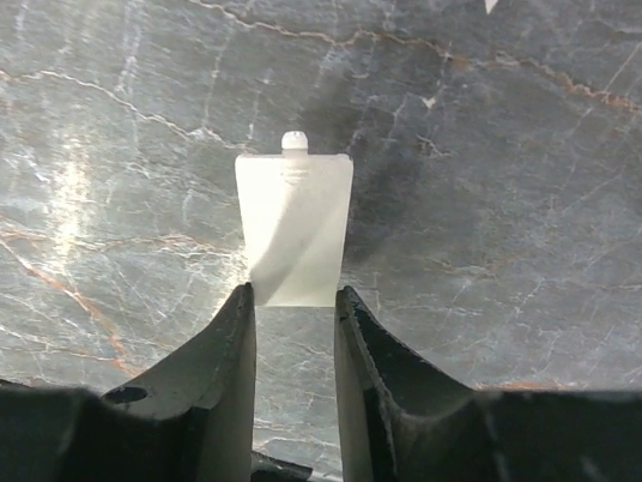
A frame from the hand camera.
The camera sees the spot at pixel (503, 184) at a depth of 0.132 meters.
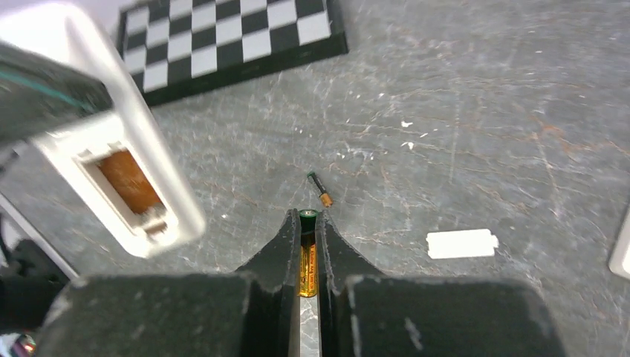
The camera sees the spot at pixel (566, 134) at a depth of 0.303 meters.
